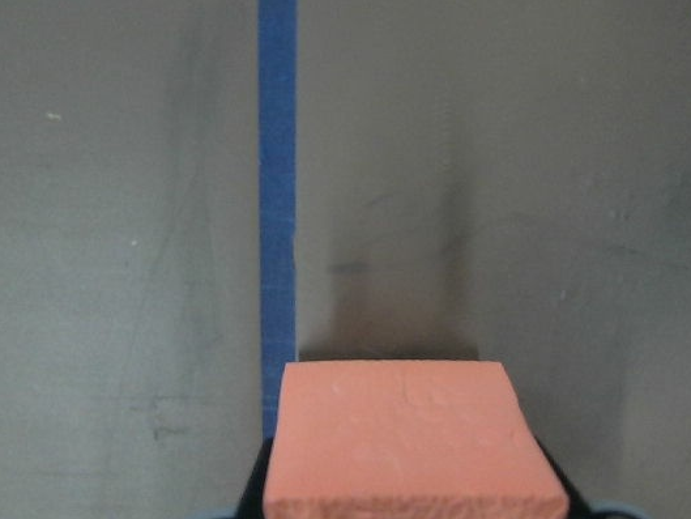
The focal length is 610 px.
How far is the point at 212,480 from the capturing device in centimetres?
18.7

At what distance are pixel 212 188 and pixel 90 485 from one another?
100 millimetres

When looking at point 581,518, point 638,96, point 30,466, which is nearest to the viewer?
point 581,518

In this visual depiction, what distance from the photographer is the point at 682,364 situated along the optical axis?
17.6cm

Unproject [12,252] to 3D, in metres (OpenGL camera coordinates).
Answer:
(-0.094, 0.002, -0.172)

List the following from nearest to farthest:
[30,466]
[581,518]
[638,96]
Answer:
[581,518], [638,96], [30,466]

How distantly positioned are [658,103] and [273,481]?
13.5 cm

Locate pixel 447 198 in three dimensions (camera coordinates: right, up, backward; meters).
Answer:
(0.028, 0.017, -0.166)

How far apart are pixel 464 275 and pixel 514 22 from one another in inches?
2.68

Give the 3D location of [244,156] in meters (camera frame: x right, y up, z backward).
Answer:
(-0.027, 0.028, -0.165)

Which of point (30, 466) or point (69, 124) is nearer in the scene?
point (69, 124)

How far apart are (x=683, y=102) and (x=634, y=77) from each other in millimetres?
15

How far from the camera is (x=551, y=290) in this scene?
17.2 cm

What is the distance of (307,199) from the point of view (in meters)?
0.167

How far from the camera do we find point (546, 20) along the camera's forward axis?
0.155 meters

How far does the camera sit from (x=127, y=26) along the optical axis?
15.8 cm

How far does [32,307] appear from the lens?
17.6cm

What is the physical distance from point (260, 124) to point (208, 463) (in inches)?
4.03

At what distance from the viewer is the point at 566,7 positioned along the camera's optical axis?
0.506 ft

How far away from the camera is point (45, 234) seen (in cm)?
17.1

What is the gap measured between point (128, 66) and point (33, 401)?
0.103 meters

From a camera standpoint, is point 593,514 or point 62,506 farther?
point 62,506

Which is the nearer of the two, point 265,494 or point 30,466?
point 265,494
